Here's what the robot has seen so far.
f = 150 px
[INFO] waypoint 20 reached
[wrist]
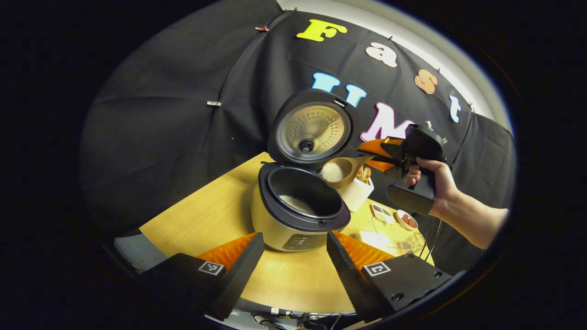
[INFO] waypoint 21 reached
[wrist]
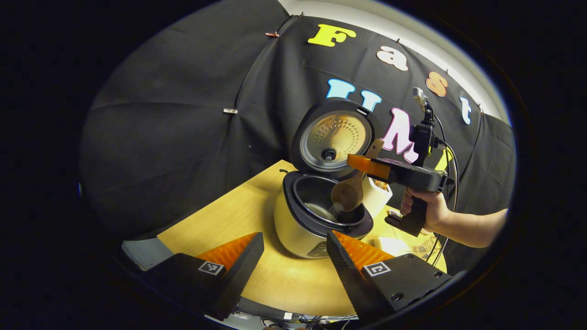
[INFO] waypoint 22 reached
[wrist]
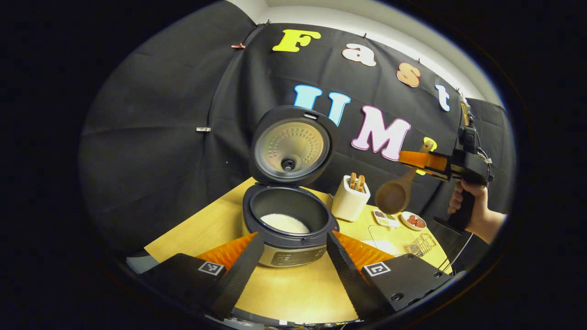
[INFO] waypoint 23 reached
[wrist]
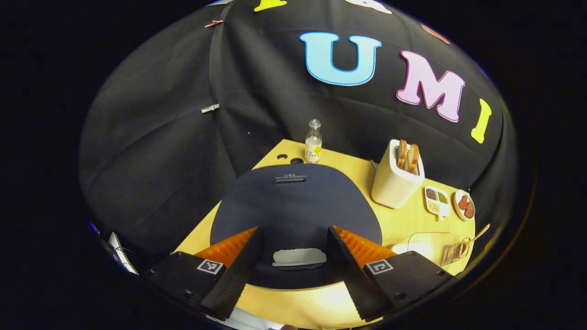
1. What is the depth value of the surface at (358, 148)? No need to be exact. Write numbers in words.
twenty-four inches
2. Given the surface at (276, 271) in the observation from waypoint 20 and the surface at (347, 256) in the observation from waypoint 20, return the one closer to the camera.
the surface at (347, 256) in the observation from waypoint 20
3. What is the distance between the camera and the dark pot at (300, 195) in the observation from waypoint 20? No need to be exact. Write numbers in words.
eighteen inches
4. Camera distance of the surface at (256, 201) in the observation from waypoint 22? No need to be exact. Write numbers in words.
fourteen inches
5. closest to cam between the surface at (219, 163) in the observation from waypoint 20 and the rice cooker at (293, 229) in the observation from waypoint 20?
the rice cooker at (293, 229) in the observation from waypoint 20
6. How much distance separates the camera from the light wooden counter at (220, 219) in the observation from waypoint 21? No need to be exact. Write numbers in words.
thirteen inches
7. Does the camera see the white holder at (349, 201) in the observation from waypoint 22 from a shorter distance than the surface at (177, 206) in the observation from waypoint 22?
yes
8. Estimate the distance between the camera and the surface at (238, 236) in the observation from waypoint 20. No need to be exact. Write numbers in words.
twelve inches
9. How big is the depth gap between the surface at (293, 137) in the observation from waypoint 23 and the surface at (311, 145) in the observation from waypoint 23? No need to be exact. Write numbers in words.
seven inches
